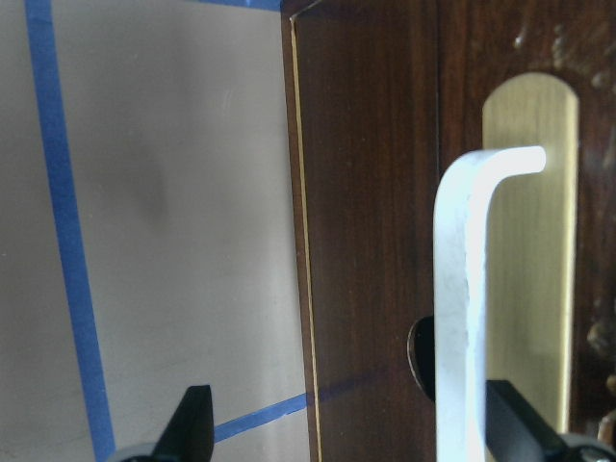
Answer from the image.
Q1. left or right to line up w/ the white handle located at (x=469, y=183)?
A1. right

